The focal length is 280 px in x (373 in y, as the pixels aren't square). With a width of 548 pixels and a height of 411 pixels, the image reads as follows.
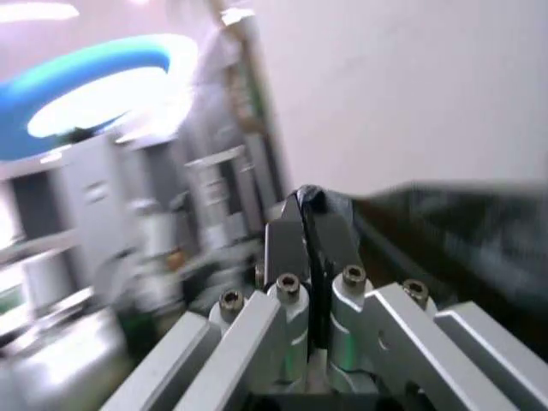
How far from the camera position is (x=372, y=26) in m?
0.535

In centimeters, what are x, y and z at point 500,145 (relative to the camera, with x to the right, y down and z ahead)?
(33.5, -6.7, 40.3)

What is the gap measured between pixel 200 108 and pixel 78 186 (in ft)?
3.118

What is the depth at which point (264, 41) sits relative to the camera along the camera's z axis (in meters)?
0.813

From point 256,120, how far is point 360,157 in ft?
2.691

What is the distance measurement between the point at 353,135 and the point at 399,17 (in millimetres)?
191

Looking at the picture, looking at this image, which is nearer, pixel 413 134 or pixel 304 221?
pixel 304 221

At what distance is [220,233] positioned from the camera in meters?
1.227

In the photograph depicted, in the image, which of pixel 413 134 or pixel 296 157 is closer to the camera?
pixel 413 134

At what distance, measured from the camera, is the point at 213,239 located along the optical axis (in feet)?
3.973

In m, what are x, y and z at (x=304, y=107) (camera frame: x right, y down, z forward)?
(0.087, -0.196, 0.734)

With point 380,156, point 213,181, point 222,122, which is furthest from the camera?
point 222,122

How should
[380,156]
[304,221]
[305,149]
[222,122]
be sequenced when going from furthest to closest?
[222,122], [305,149], [380,156], [304,221]

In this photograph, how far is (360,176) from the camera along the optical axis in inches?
24.60

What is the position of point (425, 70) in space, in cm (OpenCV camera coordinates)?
(26.3, -17.3, 47.1)

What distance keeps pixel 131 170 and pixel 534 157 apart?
186.0 centimetres

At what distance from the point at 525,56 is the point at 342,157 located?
0.340m

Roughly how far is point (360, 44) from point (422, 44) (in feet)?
0.422

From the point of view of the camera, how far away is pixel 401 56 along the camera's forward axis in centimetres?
50.1

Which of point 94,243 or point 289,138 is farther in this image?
point 94,243

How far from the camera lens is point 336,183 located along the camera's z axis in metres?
0.687

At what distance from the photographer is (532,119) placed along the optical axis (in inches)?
14.58

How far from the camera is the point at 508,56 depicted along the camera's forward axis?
1.247ft
